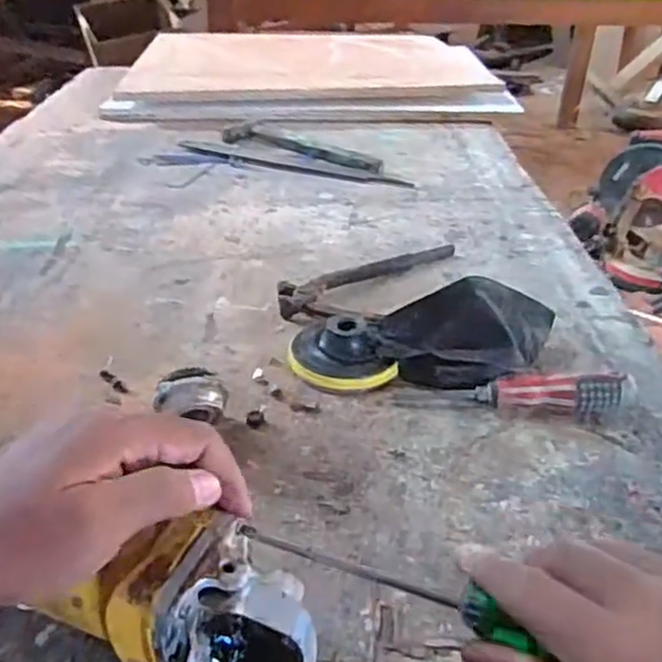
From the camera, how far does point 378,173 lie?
960mm

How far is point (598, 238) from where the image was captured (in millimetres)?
2402

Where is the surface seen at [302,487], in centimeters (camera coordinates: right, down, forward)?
(-1.9, 10.1, 44.9)

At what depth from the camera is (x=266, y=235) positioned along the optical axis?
2.580ft

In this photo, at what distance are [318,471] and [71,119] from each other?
960 millimetres

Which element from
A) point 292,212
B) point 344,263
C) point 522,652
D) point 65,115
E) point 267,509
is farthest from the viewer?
point 65,115

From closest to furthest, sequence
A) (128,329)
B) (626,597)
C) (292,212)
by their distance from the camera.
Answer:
1. (626,597)
2. (128,329)
3. (292,212)

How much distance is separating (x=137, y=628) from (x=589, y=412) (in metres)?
0.348

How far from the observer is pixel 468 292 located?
0.536 m

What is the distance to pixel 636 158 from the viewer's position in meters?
2.303

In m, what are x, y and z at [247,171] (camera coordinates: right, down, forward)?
(-0.117, -0.222, 0.969)

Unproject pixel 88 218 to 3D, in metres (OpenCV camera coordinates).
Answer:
(-0.286, -0.133, 0.822)

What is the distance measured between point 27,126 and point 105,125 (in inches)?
5.41

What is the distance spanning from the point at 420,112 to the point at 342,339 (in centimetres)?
81.5

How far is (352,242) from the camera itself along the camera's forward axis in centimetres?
77.1

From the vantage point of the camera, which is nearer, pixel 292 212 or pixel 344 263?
pixel 344 263

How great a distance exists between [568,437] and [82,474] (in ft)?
1.124

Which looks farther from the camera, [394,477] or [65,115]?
[65,115]

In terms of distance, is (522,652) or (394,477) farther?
(394,477)

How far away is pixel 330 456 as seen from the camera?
475 mm

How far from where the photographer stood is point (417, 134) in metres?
1.107

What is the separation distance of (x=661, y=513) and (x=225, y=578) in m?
0.280

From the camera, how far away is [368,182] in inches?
36.74
